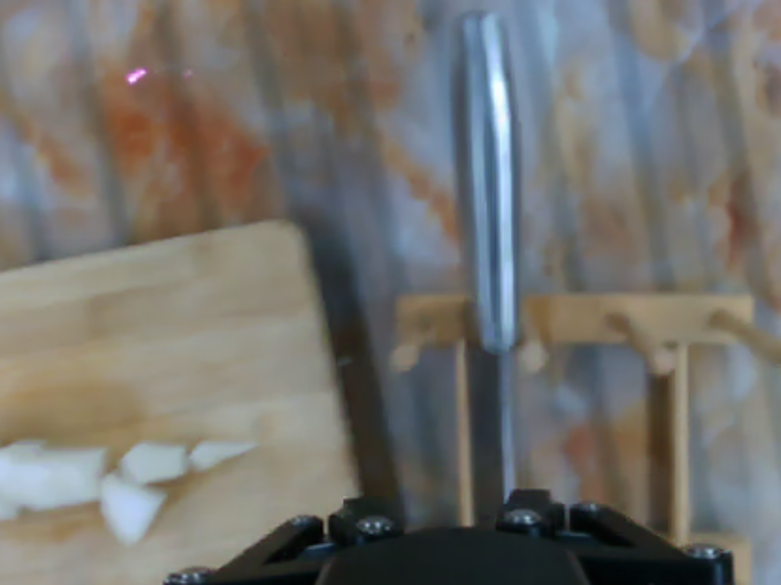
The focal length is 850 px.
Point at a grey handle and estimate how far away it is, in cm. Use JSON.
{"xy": [489, 150], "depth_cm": 29.5}
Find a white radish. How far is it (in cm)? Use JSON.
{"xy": [132, 502], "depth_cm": 37.7}
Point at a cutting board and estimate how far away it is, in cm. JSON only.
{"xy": [153, 342], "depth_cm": 38.5}
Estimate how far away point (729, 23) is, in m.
0.376
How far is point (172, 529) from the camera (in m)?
0.393
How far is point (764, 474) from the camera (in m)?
0.398
